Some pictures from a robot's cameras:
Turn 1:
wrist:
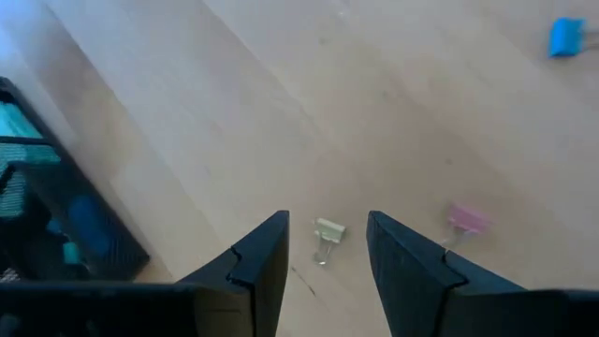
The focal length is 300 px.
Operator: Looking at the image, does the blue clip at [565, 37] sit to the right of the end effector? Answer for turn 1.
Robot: Yes.
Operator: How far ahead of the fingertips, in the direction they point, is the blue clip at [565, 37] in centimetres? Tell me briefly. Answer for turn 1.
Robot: Around 4.8 cm to go.
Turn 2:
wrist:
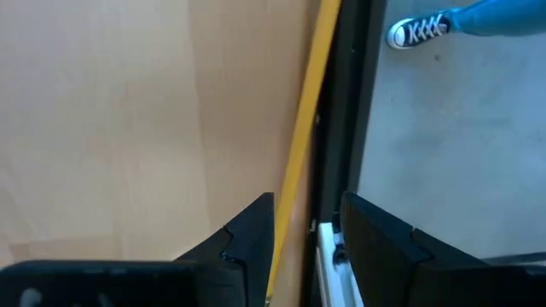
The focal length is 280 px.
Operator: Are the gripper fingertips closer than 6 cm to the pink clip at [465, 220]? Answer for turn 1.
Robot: No.
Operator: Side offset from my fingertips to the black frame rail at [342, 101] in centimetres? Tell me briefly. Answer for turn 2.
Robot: 1.8 cm to the right, roughly.
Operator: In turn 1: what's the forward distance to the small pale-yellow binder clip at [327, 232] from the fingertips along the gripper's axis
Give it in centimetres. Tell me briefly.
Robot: I'd say 5.1 cm.
